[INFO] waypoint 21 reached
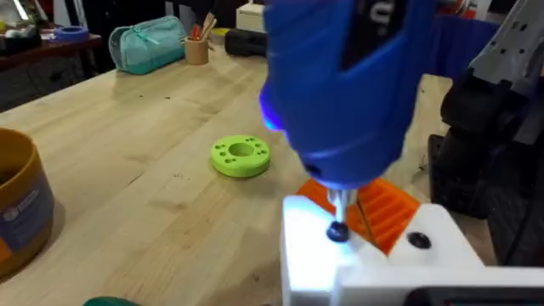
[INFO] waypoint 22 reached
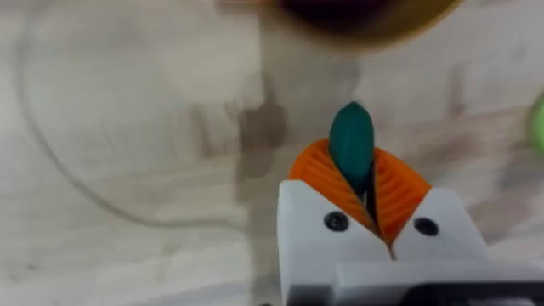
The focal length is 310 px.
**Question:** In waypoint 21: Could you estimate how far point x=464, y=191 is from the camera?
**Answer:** Around 0.420 m

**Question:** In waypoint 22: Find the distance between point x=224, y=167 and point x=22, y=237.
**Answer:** Around 0.175 m

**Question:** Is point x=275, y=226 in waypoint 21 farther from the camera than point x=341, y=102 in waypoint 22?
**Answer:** Yep

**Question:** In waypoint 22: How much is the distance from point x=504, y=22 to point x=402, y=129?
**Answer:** Around 0.113 m

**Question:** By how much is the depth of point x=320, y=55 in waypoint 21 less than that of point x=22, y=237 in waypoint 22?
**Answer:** 0.169 m

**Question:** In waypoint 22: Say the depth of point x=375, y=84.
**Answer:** Around 0.253 m

